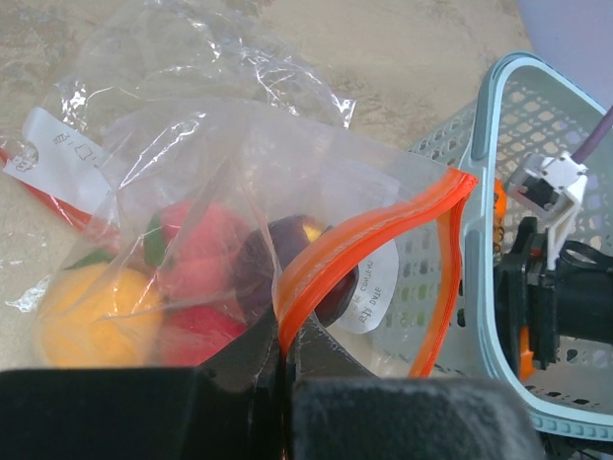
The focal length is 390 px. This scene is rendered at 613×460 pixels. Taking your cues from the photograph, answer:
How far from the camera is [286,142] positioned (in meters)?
0.390

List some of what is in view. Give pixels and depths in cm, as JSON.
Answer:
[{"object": "red-orange zipper strip", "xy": [356, 236], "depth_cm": 11.1}, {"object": "basket", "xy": [482, 122], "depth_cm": 29.6}]

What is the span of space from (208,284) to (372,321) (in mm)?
112

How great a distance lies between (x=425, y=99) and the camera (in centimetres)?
51.2

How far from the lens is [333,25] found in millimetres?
464

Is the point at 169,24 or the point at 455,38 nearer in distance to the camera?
the point at 169,24

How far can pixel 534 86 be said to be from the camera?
345 millimetres

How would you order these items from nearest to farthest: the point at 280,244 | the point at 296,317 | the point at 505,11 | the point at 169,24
the point at 296,317 < the point at 280,244 < the point at 169,24 < the point at 505,11

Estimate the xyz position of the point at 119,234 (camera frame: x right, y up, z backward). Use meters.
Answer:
(-0.148, -0.004, -0.304)

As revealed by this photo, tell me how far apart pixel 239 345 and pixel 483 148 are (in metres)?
0.261

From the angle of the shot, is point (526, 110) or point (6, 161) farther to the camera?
point (526, 110)

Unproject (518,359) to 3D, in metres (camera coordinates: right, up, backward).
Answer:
(0.153, -0.093, -0.271)

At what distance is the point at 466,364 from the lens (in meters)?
0.270

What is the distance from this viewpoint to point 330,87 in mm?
441

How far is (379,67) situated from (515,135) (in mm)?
185

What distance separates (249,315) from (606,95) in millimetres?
712

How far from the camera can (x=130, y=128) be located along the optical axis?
329mm

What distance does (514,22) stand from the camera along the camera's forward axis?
0.661m
